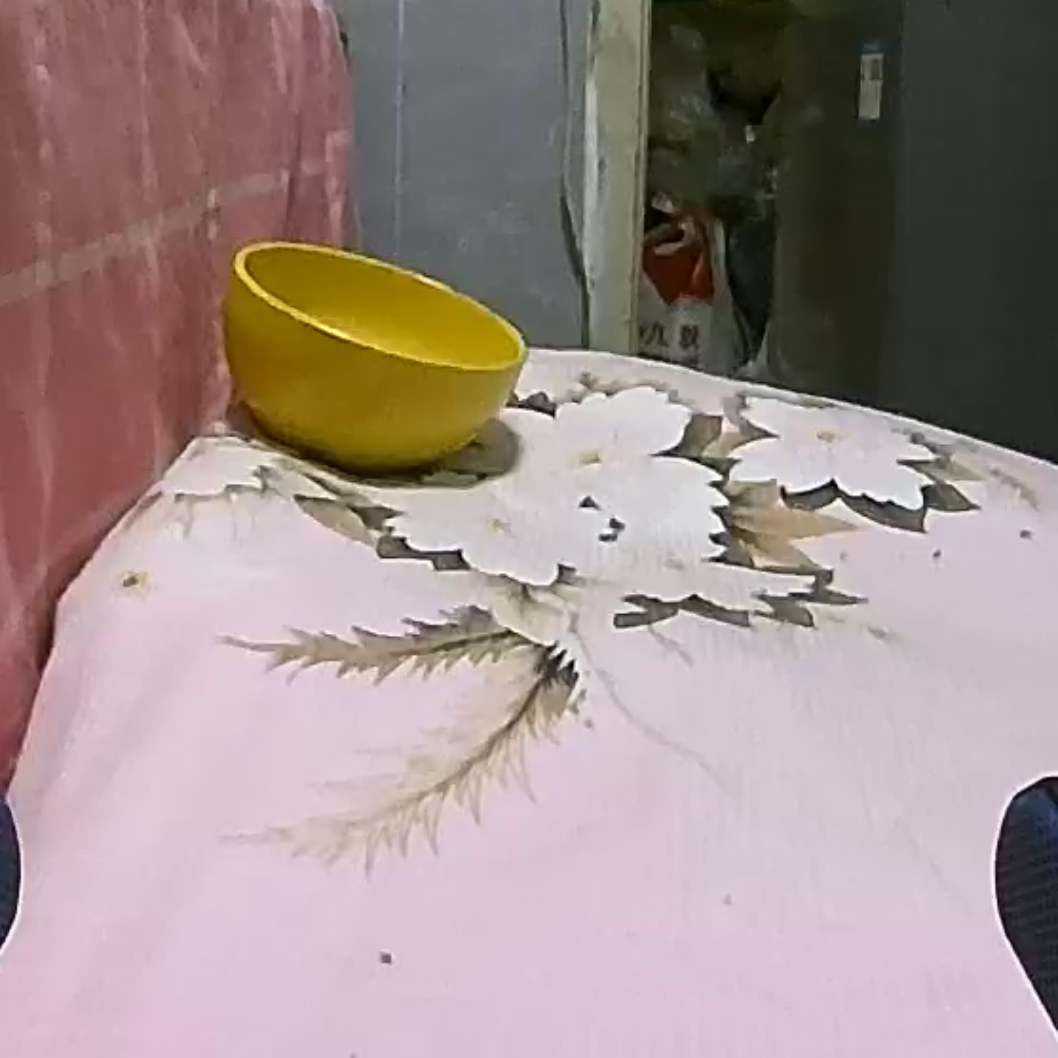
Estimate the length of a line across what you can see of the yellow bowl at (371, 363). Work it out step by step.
Actual size: about 12.5 cm
Opposite edges: (223, 321), (503, 405)
Size in pixels = sqrt((503 - 223)^2 + (405 - 321)^2) = 292 px
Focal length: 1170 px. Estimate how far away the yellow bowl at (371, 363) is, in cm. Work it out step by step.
Distance = focal length * actual size / size in pixels = 1170 * 12.5 / 292 = 50.1 cm
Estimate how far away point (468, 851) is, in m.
0.27
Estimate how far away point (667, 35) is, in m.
1.97
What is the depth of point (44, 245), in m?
0.36
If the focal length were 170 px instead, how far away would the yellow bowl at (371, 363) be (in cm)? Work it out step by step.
Distance = focal length * actual size / size in pixels = 170 * 12.5 / 292 = 7.3 cm
